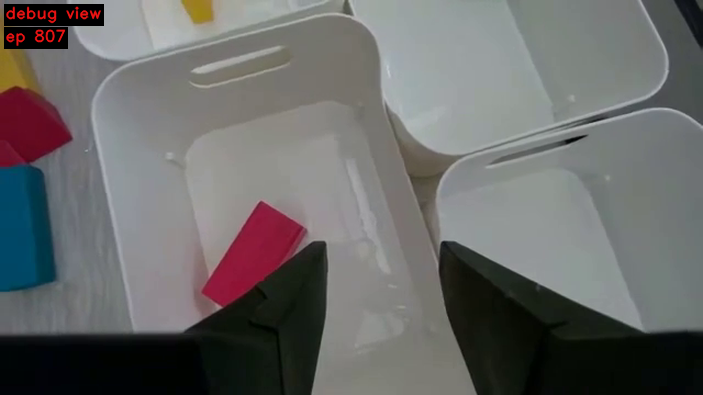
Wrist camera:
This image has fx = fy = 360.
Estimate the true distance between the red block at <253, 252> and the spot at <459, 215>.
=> Roughly 0.134 meters.
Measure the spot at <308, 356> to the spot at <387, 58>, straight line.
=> Roughly 0.229 meters.
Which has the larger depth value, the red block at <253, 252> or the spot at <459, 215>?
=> The spot at <459, 215>.
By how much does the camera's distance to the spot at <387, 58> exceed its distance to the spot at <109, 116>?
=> Roughly 0.089 meters.
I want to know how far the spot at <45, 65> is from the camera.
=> Roughly 0.257 meters.
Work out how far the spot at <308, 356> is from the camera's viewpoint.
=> Roughly 0.078 meters.
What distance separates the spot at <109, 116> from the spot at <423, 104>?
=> Roughly 0.189 meters.
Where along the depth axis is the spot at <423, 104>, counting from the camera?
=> Roughly 0.253 meters.
